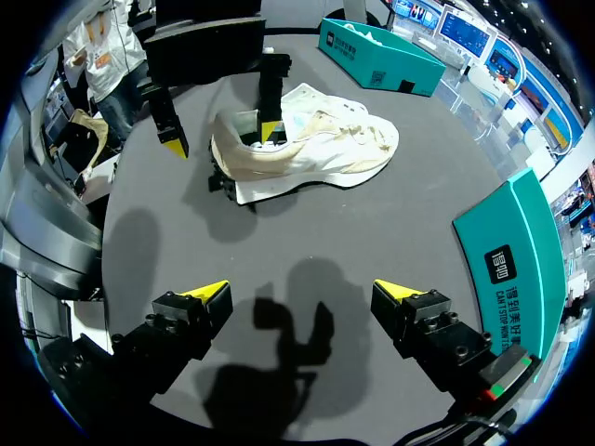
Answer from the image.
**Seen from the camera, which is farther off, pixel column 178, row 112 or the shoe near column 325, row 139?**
Pixel column 178, row 112.

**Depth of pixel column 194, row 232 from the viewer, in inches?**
9.5 inches.

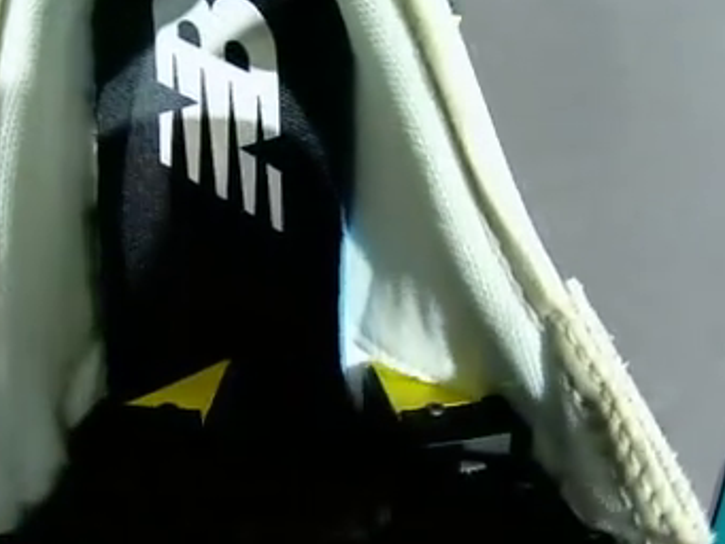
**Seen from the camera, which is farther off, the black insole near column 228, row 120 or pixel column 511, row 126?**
Pixel column 511, row 126.

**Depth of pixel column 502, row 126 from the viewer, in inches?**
6.0 inches.

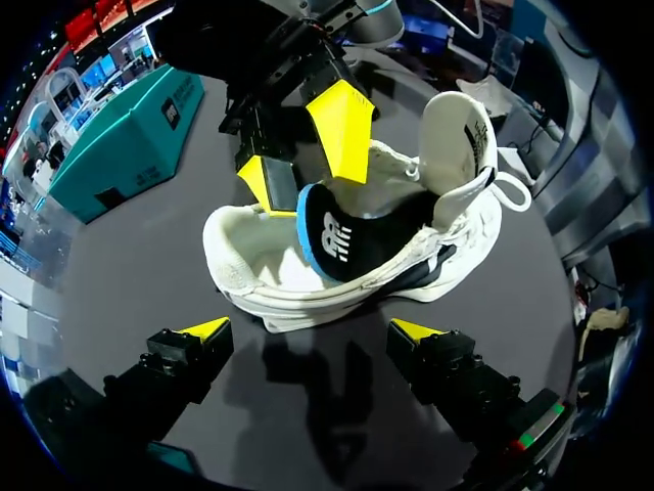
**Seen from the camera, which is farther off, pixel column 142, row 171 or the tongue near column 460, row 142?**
Pixel column 142, row 171.

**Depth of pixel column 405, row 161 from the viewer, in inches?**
5.1 inches.

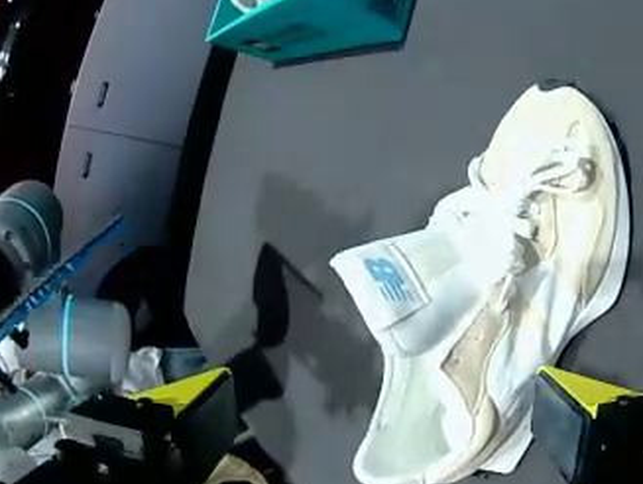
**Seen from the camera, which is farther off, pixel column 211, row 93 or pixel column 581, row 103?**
Pixel column 211, row 93.

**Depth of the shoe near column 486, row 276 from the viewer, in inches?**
7.9 inches.

